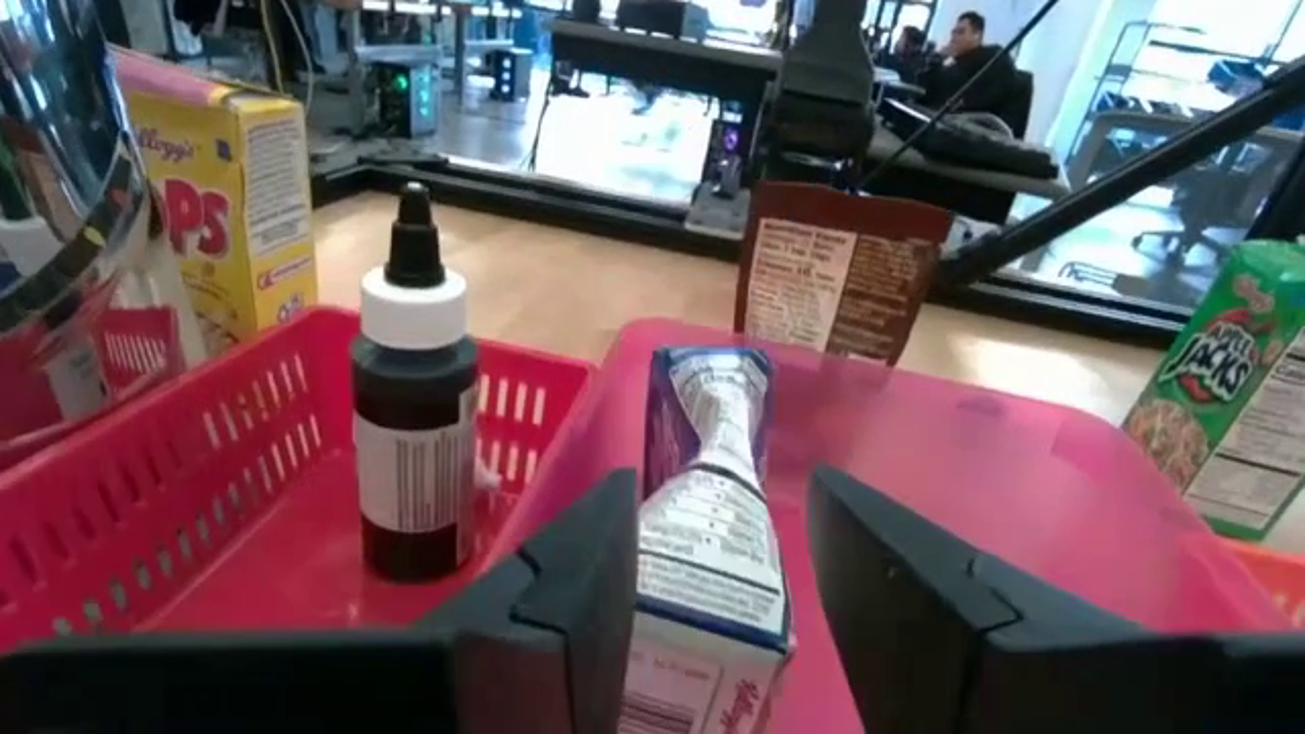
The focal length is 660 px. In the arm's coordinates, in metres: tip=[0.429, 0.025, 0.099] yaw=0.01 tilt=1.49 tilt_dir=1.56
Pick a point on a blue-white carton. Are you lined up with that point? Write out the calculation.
Blue-white carton: pixel (702, 518)
Going straight down, the gripper lands at: (687, 618)
Gap right in the image: about 0.002 m
Gap up in the image: about 0.021 m
Image right, in the arm's axes = (cos(yaw), sin(yaw)) = (cos(0.01), sin(0.01)) = (1.000, 0.010)
Image up, in the arm's axes = (-sin(yaw), cos(yaw)) = (-0.010, 1.000)
Move = gap right * image right + gap up * image up = 0.002 * (1.000, 0.010) + 0.021 * (-0.010, 1.000) = (0.002, 0.021) m
Target = tip + move = (0.429, 0.025) + (0.002, 0.021) = (0.431, 0.046) m
Length of the move = sqrt(0.002^2 + 0.021^2) = 0.021 m
Lined up (within 0.02 m)? 0.021 >= 0.02, so no
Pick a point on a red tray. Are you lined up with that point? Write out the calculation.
Red tray: pixel (1061, 441)
Going straight down, the gripper lands at: (687, 618)
Gap right in the image: about 0.149 m
Gap up in the image: about 0.122 m
Image right, in the arm's axes = (cos(yaw), sin(yaw)) = (cos(0.01), sin(0.01)) = (1.000, 0.010)
Image up, in the arm's axes = (-sin(yaw), cos(yaw)) = (-0.010, 1.000)
Move = gap right * image right + gap up * image up = 0.149 * (1.000, 0.010) + 0.122 * (-0.010, 1.000) = (0.148, 0.123) m
Target = tip + move = (0.429, 0.025) + (0.148, 0.123) = (0.577, 0.148) m
Length of the move = sqrt(0.148^2 + 0.123^2) = 0.192 m
Lined up (within 0.02 m)? 0.192 >= 0.02, so no
